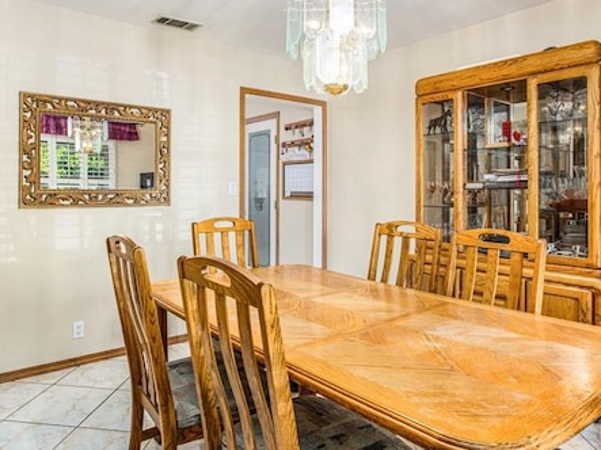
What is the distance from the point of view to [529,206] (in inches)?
113

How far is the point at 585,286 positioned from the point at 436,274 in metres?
0.88

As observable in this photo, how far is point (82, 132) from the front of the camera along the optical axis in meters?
2.97

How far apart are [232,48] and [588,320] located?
3.04 metres

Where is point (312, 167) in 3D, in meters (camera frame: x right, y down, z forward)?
(0.12, -0.64, 5.12)

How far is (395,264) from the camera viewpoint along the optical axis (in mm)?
3819

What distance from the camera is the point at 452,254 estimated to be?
224cm

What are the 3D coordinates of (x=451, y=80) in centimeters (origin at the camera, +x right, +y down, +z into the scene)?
(99, -96, 311)

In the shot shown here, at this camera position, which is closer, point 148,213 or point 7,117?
point 7,117

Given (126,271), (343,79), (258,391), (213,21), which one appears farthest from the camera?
(213,21)

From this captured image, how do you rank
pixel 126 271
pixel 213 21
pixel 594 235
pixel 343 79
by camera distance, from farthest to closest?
pixel 213 21, pixel 594 235, pixel 343 79, pixel 126 271

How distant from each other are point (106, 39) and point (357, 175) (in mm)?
2364

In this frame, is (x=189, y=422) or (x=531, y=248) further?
(x=531, y=248)

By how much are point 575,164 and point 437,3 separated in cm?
130

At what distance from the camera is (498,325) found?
163 centimetres

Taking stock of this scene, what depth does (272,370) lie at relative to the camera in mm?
986

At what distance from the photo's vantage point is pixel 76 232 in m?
3.00

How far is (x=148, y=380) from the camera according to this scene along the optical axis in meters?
1.69

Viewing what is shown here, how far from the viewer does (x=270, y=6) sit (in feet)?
9.58

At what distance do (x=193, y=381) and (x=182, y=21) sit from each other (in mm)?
2479

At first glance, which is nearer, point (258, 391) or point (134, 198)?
point (258, 391)

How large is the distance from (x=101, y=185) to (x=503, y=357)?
8.81ft

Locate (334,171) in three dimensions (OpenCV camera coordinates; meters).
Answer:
(0.32, -0.52, 4.45)
